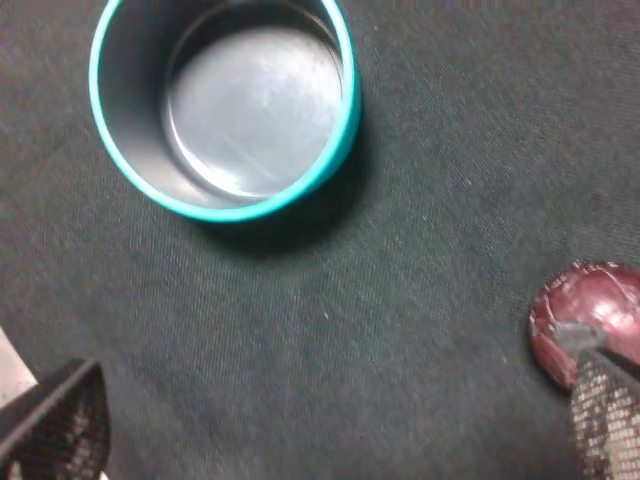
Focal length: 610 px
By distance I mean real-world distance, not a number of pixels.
how far apart point <375, 349> and point <454, 36>
roughly 0.159 meters

Has point <81, 222> got more than 0.78 meters of space between it and the camera?
nope

Tell me the distance from the camera to point <513, 40>.
roughly 0.288 meters

How far from the camera would you say point <454, 36> is?
roughly 0.292 meters

Depth of point <209, 323> from the viewer?
roughly 0.327 meters

